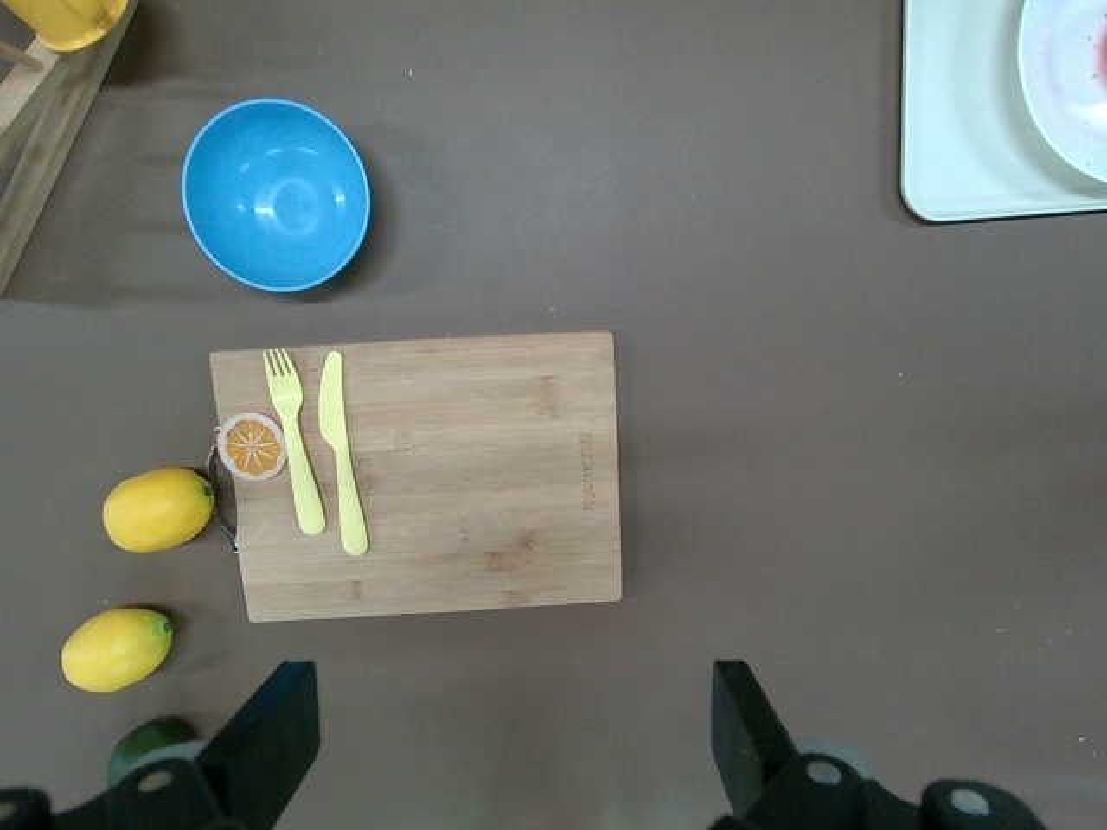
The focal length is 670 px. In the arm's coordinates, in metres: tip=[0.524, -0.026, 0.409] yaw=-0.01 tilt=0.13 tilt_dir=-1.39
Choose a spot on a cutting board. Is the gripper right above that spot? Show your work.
Cutting board: at (486, 441)
Where the gripper would land: (534, 393)
Offset right in the image ≈ -0.042 m
Offset up in the image ≈ -0.039 m
Image right, in the arm's axes = (cos(yaw), sin(yaw)) = (cos(-0.01), sin(-0.01)) = (1.000, -0.010)
Image up, in the arm's axes = (-sin(yaw), cos(yaw)) = (0.010, 1.000)
Move = offset right * image right + offset up * image up = -0.042 * (1.000, -0.010) + (-0.039) * (0.010, 1.000) = (-0.042, -0.039) m
New position = tip + move = (0.524, -0.026) + (-0.042, -0.039) = (0.482, -0.065) m
Distance to move = sqrt((-0.042)^2 + (-0.039)^2) = 0.057 m
Lined up (within 0.02 m)? 0.057 >= 0.02, so no
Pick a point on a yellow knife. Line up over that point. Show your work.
Yellow knife: at (332, 398)
Where the gripper would land: (534, 393)
Offset right in the image ≈ -0.166 m
Offset up in the image ≈ 0.001 m
Image right, in the arm's axes = (cos(yaw), sin(yaw)) = (cos(-0.01), sin(-0.01)) = (1.000, -0.010)
Image up, in the arm's axes = (-sin(yaw), cos(yaw)) = (0.010, 1.000)
Move = offset right * image right + offset up * image up = -0.166 * (1.000, -0.010) + 0.001 * (0.010, 1.000) = (-0.166, 0.003) m
New position = tip + move = (0.524, -0.026) + (-0.166, 0.003) = (0.358, -0.023) m
Distance to move = sqrt((-0.166)^2 + 0.003^2) = 0.166 m
Lined up to begin with (within 0.02 m)? 0.166 >= 0.02, so no
